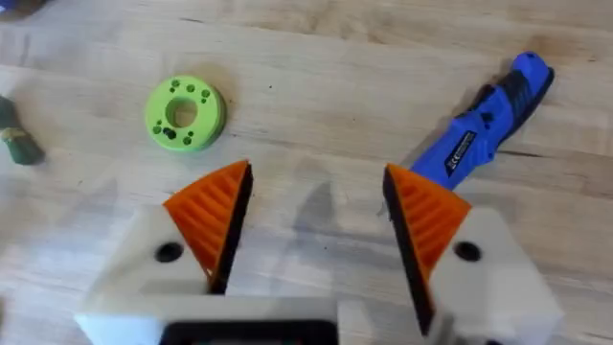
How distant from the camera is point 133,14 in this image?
438mm

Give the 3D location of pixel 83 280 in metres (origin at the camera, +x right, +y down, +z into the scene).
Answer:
(-0.263, 0.131, 0.405)

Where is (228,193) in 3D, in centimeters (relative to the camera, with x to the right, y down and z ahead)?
(-4.2, 1.3, 17.9)

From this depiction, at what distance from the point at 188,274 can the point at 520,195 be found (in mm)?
358

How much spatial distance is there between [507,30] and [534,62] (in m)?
0.06

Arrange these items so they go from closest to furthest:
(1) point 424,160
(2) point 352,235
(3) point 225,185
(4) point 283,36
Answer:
(3) point 225,185 < (1) point 424,160 < (2) point 352,235 < (4) point 283,36

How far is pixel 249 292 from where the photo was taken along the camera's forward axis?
386mm

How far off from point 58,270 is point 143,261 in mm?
355

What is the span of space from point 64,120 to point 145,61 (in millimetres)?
122

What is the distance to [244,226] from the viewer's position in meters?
0.40

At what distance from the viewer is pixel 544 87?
1.157 feet

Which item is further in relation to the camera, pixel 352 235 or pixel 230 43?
pixel 230 43

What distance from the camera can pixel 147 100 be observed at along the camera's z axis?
1.383 feet

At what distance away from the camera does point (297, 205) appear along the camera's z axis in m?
0.39

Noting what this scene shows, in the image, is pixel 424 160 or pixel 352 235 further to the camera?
pixel 352 235

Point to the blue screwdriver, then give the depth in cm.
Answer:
(484, 129), 34.4 cm

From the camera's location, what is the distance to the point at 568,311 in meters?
0.36

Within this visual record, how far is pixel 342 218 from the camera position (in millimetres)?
386
